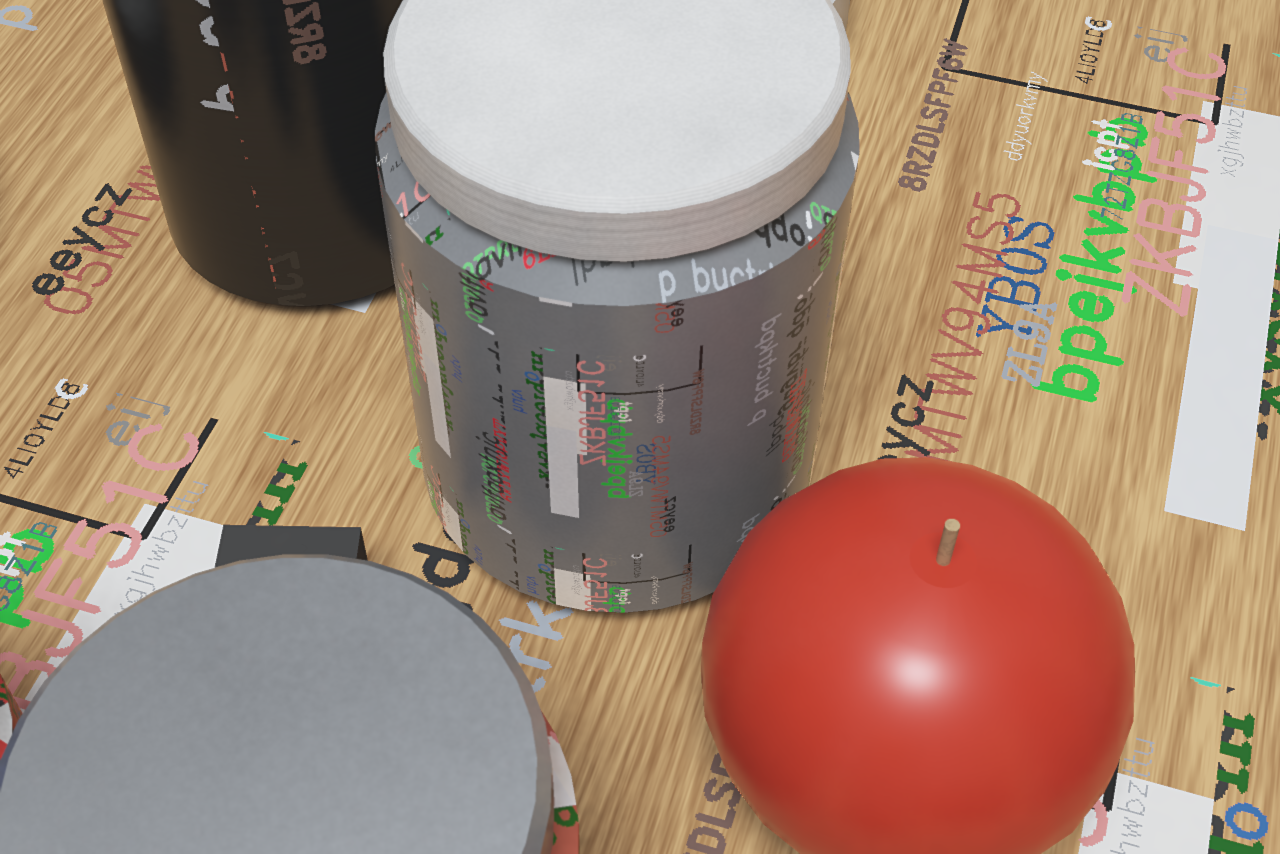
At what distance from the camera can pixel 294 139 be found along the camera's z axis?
371 millimetres

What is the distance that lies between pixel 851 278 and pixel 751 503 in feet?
0.34

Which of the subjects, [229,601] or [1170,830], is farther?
[1170,830]

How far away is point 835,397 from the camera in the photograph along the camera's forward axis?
0.40 metres

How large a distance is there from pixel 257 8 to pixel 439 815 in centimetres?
18.4

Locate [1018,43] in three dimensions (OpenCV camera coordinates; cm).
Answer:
(10.8, -10.9, 48.5)

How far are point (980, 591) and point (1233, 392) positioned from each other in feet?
0.50

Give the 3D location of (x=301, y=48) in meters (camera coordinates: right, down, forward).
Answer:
(-0.070, -0.078, 0.353)

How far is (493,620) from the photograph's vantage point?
1.196 feet

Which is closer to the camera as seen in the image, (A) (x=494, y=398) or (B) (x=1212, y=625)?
(A) (x=494, y=398)

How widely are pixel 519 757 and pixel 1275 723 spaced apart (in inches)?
7.39

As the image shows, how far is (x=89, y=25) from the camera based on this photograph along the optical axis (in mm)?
487

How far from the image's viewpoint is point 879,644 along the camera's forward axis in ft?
0.92

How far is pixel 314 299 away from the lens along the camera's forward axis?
0.41 metres

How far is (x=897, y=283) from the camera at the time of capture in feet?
1.40

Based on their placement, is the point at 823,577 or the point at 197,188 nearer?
the point at 823,577

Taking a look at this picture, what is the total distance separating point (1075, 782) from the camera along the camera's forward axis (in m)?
0.29
